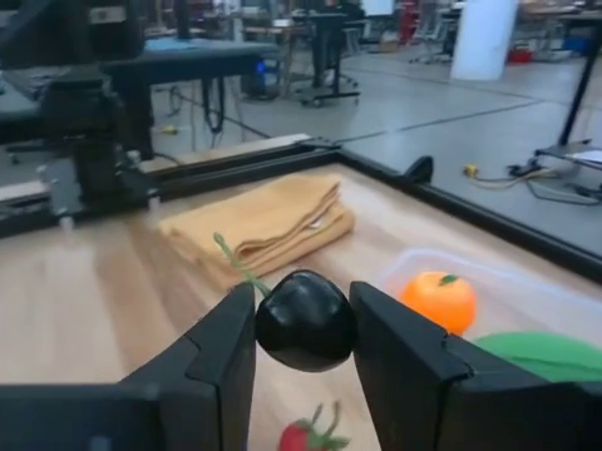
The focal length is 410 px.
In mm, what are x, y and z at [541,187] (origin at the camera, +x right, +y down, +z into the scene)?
(1544, -247, 2784)

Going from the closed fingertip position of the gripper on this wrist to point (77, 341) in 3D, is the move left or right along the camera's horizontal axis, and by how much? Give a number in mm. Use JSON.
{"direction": "left", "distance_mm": 178}

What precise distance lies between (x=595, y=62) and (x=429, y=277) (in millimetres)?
3024

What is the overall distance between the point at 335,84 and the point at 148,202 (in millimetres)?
4709

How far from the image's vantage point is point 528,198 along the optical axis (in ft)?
8.601

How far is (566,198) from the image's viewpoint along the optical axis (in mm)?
2629

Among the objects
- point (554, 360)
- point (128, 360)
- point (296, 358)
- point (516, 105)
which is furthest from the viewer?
point (516, 105)

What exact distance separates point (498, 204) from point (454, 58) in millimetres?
3708

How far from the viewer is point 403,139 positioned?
362.4 cm

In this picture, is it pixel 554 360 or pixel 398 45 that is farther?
pixel 398 45

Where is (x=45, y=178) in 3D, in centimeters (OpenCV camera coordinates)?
(-35.7, -6.6, 53.9)

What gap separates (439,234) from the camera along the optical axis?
475mm

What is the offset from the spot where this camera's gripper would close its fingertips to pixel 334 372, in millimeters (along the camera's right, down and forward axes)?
(23, 86, 184)

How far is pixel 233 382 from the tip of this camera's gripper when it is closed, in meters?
0.044

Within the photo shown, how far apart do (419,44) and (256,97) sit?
9.370 feet

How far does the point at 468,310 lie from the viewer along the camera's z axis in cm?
29.7

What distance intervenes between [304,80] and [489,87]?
230.4 cm

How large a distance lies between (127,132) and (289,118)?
149.71 inches

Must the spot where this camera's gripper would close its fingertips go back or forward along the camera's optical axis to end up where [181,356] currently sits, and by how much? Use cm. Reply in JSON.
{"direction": "back", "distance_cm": 4.5}

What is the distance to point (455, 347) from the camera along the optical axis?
7.1 centimetres

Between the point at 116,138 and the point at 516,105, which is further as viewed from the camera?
the point at 516,105

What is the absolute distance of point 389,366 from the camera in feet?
0.261

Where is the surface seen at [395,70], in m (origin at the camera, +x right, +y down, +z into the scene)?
(1.351, -2.240, 6.056)

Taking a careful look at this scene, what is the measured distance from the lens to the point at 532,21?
5.607 m

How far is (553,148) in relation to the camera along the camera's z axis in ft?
10.089

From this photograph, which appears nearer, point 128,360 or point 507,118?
point 128,360

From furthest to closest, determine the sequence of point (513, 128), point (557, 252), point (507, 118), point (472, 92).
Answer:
point (472, 92) > point (507, 118) > point (513, 128) > point (557, 252)
